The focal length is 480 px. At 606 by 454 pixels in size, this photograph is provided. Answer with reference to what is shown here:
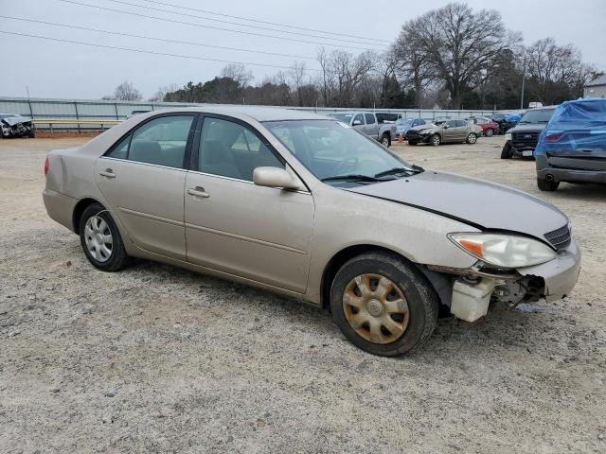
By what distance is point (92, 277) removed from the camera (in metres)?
4.50

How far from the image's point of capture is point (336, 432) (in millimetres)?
2418

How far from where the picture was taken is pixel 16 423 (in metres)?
2.46

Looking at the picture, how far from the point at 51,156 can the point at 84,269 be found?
120 cm

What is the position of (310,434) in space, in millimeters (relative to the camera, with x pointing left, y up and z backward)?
(-35, -1034, -2406)

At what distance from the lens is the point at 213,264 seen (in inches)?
148

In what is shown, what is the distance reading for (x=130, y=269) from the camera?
4.70m

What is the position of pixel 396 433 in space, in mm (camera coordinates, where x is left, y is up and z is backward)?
(-465, -1031, -2410)

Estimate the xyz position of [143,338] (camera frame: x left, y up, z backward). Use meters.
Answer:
(1.11, -0.77, -3.36)

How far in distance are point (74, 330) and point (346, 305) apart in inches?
77.3

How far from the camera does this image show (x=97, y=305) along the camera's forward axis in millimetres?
3879

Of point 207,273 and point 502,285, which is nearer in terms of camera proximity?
point 502,285

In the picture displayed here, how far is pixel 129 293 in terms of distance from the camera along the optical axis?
4121 millimetres

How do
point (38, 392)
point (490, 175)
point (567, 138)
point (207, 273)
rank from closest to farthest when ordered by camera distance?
point (38, 392) < point (207, 273) < point (567, 138) < point (490, 175)

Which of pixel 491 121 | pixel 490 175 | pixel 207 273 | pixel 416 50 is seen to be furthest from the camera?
pixel 416 50

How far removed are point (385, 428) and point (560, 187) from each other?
8987 mm

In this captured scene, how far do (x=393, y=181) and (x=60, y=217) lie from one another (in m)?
3.36

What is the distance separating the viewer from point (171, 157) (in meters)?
4.00

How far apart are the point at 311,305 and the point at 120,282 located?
1782mm

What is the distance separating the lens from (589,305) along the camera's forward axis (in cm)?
391

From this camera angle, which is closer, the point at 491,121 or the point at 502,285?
the point at 502,285

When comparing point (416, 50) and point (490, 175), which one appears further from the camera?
point (416, 50)

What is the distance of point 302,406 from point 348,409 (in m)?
0.25
